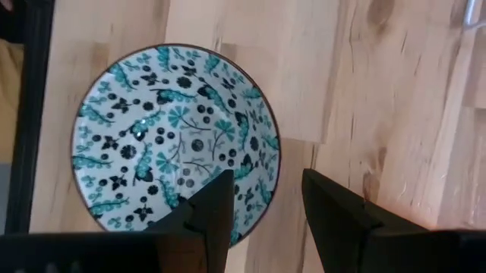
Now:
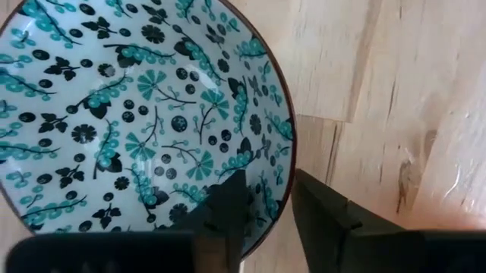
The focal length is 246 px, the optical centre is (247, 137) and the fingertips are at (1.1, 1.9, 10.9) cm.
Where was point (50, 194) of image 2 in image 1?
[106, 194]
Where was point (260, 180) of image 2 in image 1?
[258, 181]
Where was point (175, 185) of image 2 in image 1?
[193, 192]
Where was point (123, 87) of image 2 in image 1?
[157, 118]
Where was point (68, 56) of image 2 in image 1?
[127, 97]
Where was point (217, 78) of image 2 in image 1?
[227, 112]
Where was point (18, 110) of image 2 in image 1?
[92, 133]
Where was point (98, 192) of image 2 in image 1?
[136, 195]
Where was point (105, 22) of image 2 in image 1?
[154, 75]
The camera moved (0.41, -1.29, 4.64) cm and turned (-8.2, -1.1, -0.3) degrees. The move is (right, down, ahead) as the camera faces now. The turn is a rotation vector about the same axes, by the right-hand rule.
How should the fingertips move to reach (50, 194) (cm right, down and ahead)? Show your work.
Match in image 1: (106, 194)
Lens distortion: small
With the camera's turn undone = (106, 194) rotated by (8.2, 1.1, 0.3) degrees = (115, 157)
Disparity in x = 115 - 50 = 65 px
Pixels from centre = 115 - 247 = -132 px
Depth = (focal length * move right - pixels from centre * move ahead) / disparity = (246 * 0.41 - (-132) * 4.64) / 65 = (100.86 - (-612.48)) / 65 = 713.34 / 65 = 11.0 cm
Right of the camera = (x - centre x) * depth / focal length = (50 - 247) * 11.0 / 246 = -8.8 cm
Down from the camera = (y - centre y) * depth / focal length = (194 - 137) * 11.0 / 246 = 2.5 cm
From the fingertips = (right, down, depth) - fingertips = (-8.8, 2.5, 11.0) - (1.1, 1.9, 10.9) = (-9.9, 0.6, 0.1) cm
Between the fingers? no
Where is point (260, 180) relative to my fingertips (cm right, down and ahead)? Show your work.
Match in image 1: (258, 181)
Lens distortion: small
With the camera's turn undone = (258, 181) rotated by (8.2, 1.1, 0.3) degrees = (262, 145)
Disparity in y = 145 - 180 = -35 px
Pixels from centre = 145 - 137 = 8 px
Depth = (focal length * move down - pixels from centre * move ahead) / disparity = (246 * (-1.29) - 8 * 4.64) / (-35) = (-317.34 - 37.12) / (-35) = -354.46 / (-35) = 10.1 cm
Right of the camera = (x - centre x) * depth / focal length = (260 - 247) * 10.1 / 246 = 0.5 cm
Down from the camera = (y - centre y) * depth / focal length = (180 - 137) * 10.1 / 246 = 1.8 cm
From the fingertips = (right, down, depth) - fingertips = (0.5, 1.8, 10.1) - (1.1, 1.9, 10.9) = (-0.6, -0.1, -0.8) cm
Between the fingers? yes
